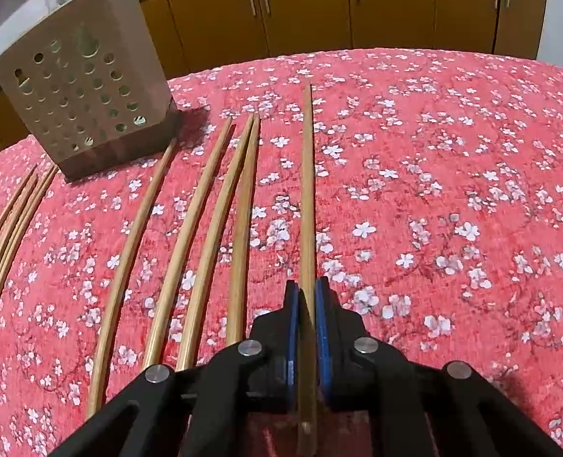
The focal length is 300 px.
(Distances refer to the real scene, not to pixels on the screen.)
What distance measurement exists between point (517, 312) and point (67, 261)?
0.879ft

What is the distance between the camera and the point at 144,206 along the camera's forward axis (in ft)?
0.598

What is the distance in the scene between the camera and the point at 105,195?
8.14 inches

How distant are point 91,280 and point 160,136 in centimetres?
12.4

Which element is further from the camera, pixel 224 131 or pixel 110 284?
pixel 224 131

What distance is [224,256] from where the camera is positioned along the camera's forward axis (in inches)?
6.03

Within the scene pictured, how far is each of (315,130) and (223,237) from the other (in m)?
0.103

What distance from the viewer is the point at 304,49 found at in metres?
1.175

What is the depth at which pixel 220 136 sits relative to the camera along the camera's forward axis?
0.693ft

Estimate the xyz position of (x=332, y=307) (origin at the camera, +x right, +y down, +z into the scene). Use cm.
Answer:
(1.7, 2.7, 9.9)

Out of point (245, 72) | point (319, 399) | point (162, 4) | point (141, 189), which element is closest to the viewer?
point (319, 399)

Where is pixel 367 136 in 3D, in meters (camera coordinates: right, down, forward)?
(0.058, -0.062, 0.192)

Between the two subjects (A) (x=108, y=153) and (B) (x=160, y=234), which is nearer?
(B) (x=160, y=234)

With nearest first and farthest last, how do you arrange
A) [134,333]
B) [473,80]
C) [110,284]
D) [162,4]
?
[134,333] → [110,284] → [473,80] → [162,4]

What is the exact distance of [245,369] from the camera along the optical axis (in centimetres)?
7.4

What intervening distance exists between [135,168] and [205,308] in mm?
146

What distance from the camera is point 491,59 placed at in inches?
10.14

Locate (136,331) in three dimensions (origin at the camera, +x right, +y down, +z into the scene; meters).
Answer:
(-0.075, 0.053, 0.135)

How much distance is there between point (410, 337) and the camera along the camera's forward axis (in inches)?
4.36

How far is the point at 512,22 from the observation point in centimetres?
91.6

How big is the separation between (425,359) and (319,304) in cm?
5.2

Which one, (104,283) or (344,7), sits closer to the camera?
(104,283)

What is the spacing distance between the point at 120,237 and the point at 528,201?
25.6 centimetres
